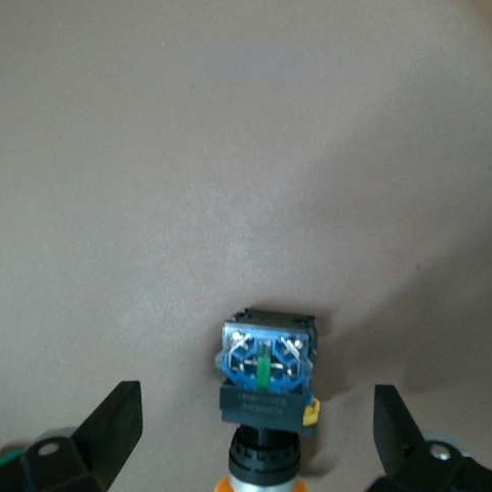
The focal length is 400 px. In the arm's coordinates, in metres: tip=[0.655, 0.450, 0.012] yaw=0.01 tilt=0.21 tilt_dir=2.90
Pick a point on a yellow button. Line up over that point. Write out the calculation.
Yellow button: at (267, 370)
Going straight down, the gripper lands at: (261, 391)
Gap right in the picture ≈ 0.007 m
Gap up in the picture ≈ 0.015 m
Picture right, in the arm's axes = (cos(yaw), sin(yaw)) = (cos(0.01), sin(0.01)) = (1.000, 0.010)
Picture up, in the arm's axes = (-sin(yaw), cos(yaw)) = (-0.010, 1.000)
Move = gap right × picture right + gap up × picture up = 0.007 × (1.000, 0.010) + 0.015 × (-0.010, 1.000) = (0.007, 0.015) m
New position = tip + move = (0.655, 0.450) + (0.007, 0.015) = (0.662, 0.465) m
Distance to move = √(0.007² + 0.015²) = 0.017 m
Already lined up (within 0.02 m)? 0.017 < 0.02, so yes
